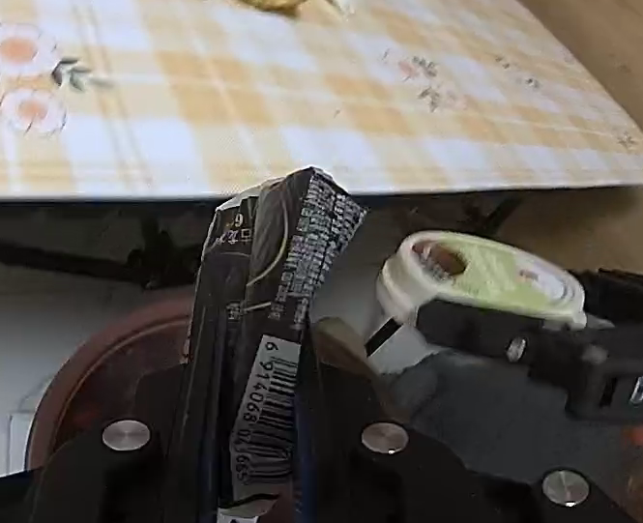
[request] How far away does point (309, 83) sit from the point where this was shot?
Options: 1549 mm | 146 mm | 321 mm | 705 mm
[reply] 321 mm
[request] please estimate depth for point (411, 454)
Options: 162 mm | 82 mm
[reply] 82 mm
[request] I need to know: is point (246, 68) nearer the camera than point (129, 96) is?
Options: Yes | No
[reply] No
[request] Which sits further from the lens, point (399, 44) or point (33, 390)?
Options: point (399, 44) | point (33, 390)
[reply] point (33, 390)
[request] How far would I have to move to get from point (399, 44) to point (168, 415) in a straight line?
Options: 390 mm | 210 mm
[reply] 390 mm
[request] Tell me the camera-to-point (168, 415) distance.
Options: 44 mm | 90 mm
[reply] 90 mm
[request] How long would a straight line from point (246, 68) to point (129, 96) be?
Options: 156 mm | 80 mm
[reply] 80 mm
